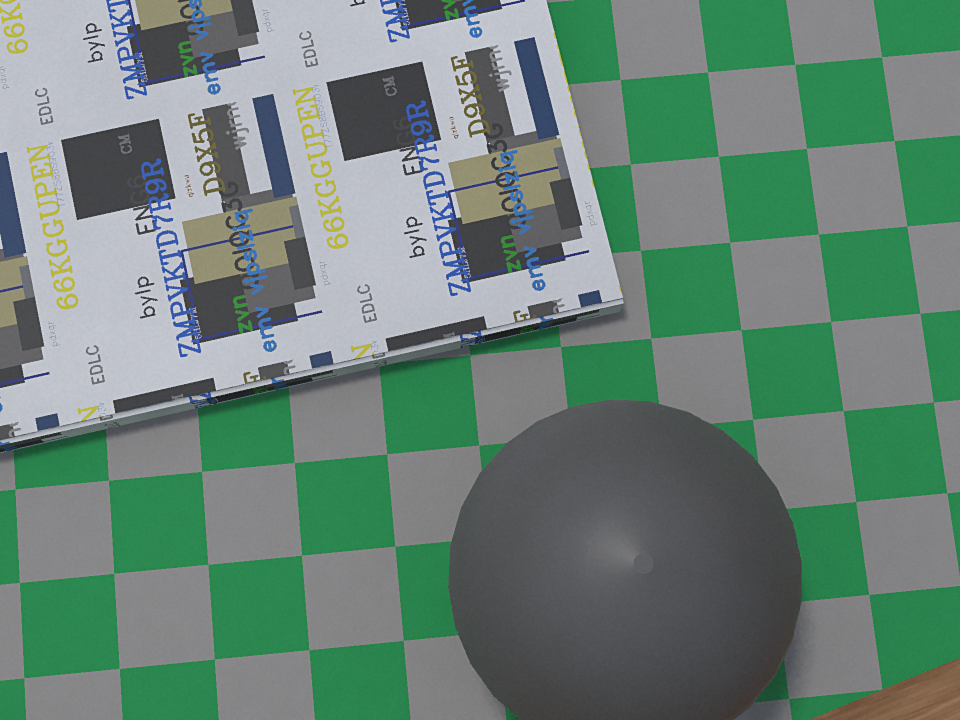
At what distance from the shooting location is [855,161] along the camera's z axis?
37.0 cm

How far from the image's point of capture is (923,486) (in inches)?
14.05

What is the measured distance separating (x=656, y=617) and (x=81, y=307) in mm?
142

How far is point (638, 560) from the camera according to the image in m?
0.286

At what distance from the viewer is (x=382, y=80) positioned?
0.362 m

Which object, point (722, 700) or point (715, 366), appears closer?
point (722, 700)

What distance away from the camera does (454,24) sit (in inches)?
14.34

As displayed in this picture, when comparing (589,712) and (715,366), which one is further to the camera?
(715,366)

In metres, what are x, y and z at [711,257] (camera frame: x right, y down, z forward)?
(0.050, -0.022, 0.365)

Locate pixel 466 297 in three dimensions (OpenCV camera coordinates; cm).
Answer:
(-0.3, -1.3, 35.3)

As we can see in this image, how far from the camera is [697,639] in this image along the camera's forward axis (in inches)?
11.32

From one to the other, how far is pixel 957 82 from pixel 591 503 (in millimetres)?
148

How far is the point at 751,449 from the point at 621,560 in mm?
80

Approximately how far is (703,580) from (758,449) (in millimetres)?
76

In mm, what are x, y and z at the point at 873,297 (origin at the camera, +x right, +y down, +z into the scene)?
(85, -14, 364)

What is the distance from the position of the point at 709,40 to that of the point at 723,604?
0.467ft

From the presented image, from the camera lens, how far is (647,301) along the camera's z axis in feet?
1.192

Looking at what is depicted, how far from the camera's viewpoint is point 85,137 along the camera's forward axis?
35.8 cm

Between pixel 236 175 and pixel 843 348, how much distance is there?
0.135 meters

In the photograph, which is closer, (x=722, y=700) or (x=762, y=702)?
(x=722, y=700)

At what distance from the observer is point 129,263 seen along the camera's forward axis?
0.353 metres
